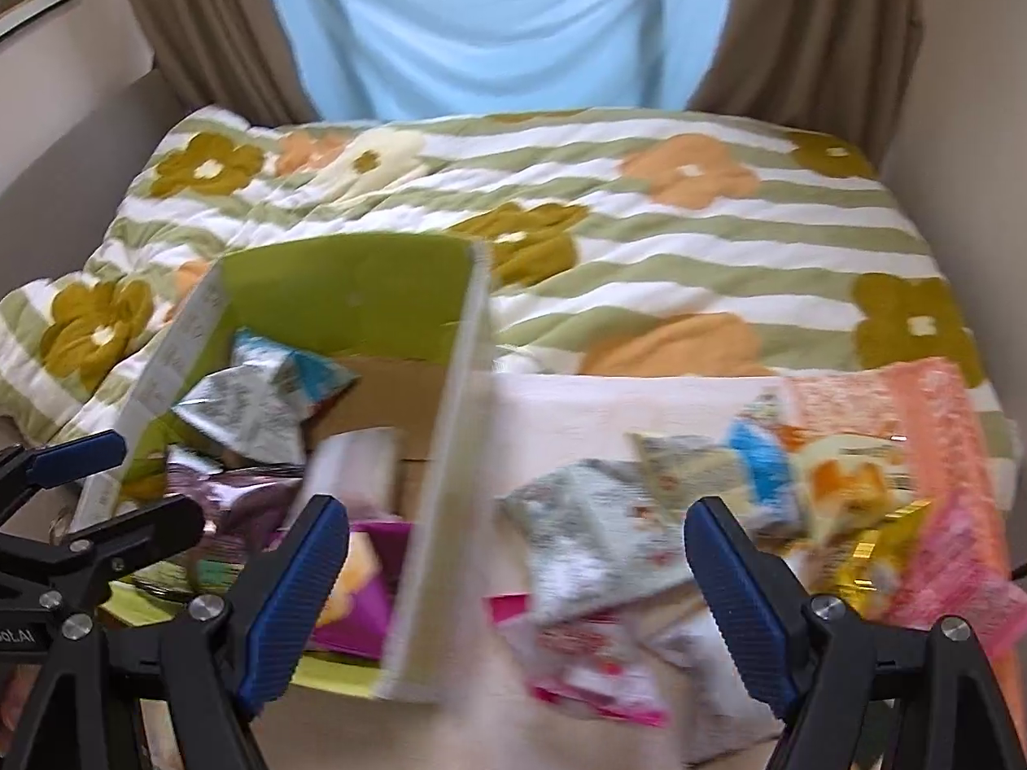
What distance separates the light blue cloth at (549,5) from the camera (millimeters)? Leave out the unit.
1075

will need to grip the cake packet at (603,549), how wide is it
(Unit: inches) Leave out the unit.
3.1

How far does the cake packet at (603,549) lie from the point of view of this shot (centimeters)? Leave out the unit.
26.1

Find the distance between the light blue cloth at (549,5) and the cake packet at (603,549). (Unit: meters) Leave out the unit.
1.352

